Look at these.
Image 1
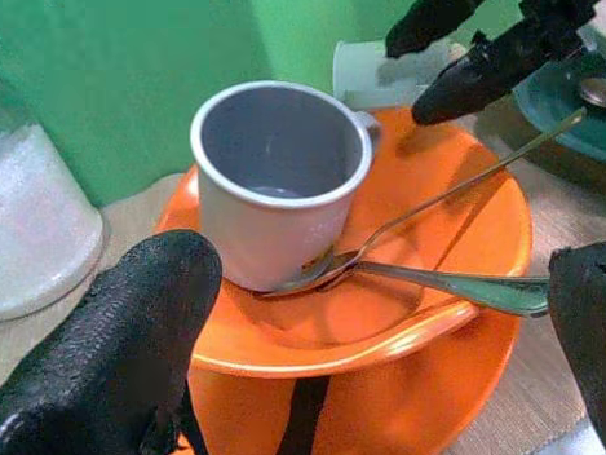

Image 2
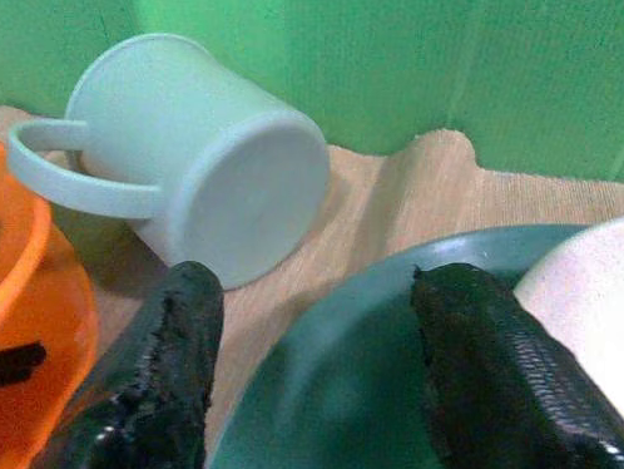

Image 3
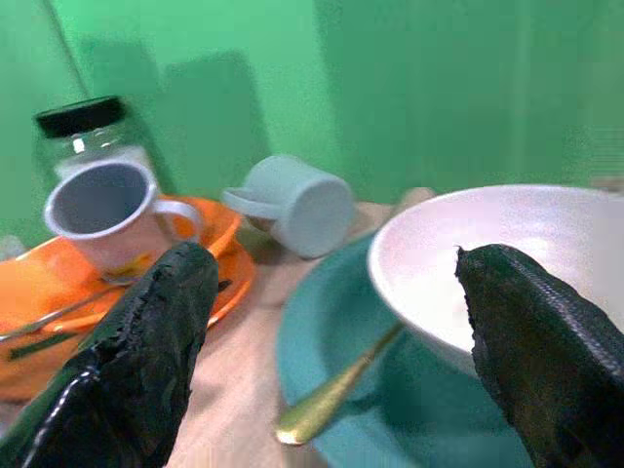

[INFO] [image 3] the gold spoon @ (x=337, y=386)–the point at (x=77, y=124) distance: 16.1 inches
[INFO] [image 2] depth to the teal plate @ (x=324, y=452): 5.2 inches
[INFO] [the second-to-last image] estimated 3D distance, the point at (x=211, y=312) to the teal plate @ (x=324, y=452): 2.5 inches
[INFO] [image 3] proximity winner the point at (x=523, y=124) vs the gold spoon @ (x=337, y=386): The gold spoon @ (x=337, y=386)
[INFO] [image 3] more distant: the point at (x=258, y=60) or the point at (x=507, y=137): The point at (x=258, y=60)
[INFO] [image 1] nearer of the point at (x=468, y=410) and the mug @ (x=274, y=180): The point at (x=468, y=410)
